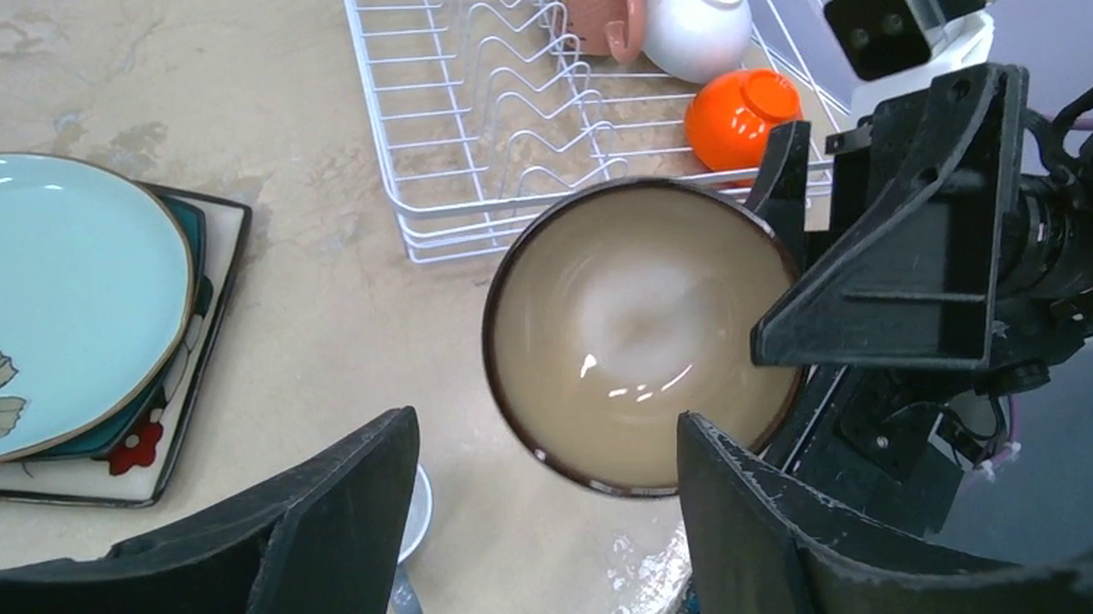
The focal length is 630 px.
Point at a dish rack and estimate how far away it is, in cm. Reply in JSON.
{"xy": [515, 120], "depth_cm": 55.5}
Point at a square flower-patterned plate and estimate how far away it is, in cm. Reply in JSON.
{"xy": [119, 478], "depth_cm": 35.9}
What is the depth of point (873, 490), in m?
0.490
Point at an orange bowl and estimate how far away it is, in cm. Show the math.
Position in the image: (745, 103)
Endpoints: (700, 159), (778, 74)
Apparent size = √((778 - 700)² + (159 - 74)²) = 115 px
Physical size ≈ 9.9 cm
Depth = focal length · physical size / apparent size = 630 · 9.9 / 115 = 54.2 cm
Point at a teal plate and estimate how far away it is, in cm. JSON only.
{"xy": [71, 247], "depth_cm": 38.5}
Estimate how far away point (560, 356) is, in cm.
22.3
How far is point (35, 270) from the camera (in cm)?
37.7
